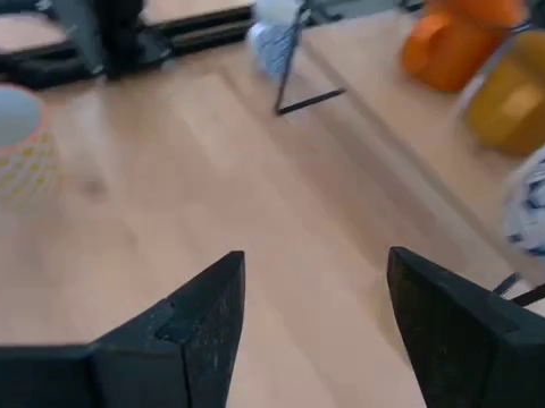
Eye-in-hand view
(1) How far from the camera would you say the surface at (250,285) is in centimetres?
Solution: 43.1cm
(2) Given the surface at (42,57) and the surface at (377,320), return the one closer to the camera.
Solution: the surface at (377,320)
(3) Give me the depth of the surface at (525,189). In centimetres, please.
Solution: 32.4cm
(4) What distance separates the surface at (10,149) from the camera in centimetres?
Solution: 32.7cm
(5) distance from the surface at (250,285) to the surface at (10,149) in centimetres?
Solution: 27.0cm
(6) Checking: how far is the surface at (45,25) from my camera right now in centimetres?
Solution: 61.2cm
(7) what depth is the surface at (469,324) at
In centimetres, please.
Solution: 6.6cm
(8) Measure the straight-line distance from the surface at (469,324) to the surface at (45,25). In centimetres, please.
Solution: 75.2cm
